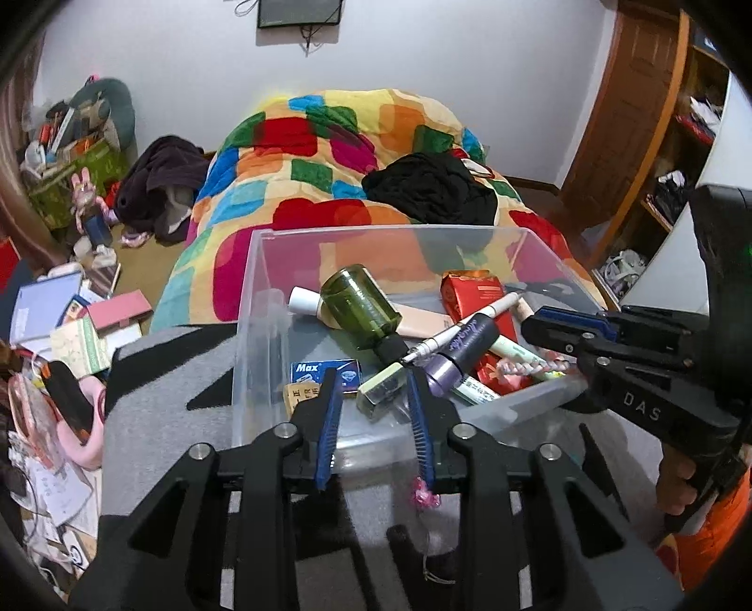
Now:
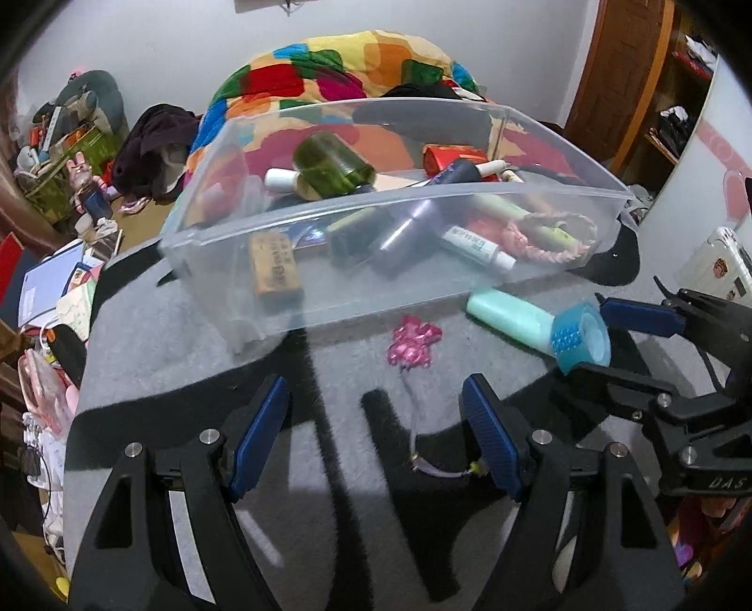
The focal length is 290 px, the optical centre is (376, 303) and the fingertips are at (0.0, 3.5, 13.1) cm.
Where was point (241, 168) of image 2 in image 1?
[264, 280]
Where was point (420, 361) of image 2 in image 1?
[431, 504]
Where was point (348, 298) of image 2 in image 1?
[375, 448]
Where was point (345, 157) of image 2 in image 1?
[375, 304]
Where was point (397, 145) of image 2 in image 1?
[415, 255]
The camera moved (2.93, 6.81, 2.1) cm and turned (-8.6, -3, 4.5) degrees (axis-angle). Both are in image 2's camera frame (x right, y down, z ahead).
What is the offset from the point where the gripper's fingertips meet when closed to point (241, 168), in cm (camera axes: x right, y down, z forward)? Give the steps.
Match in image 1: (264, 280)
Lens distortion: too large to triangulate
Estimated depth: about 18.8 cm
Right of the camera: about -10.4 cm
Down from the camera: about -10.4 cm
From the fingertips = (right, down, depth) - fingertips = (-10.4, -10.4, 18.8) - (0.0, 3.5, 13.1) = (-10.4, -13.9, 5.7) cm
Is that point where the fingertips would close? no
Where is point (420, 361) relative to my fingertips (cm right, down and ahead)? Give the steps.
Match in image 1: (431, 504)
Lens distortion: too large to triangulate
Estimated depth: about 13.7 cm
Right of the camera = (x - centre x) * depth / focal length = (420 - 376) * 13.7 / 290 = 2.1 cm
Down from the camera = (y - centre y) * depth / focal length = (361 - 303) * 13.7 / 290 = 2.7 cm
From the fingertips = (right, down, depth) - fingertips = (2.1, 2.7, 13.7) - (0.0, 3.5, 13.1) = (2.1, -0.8, 0.6) cm
Is that point where the fingertips would close? maybe
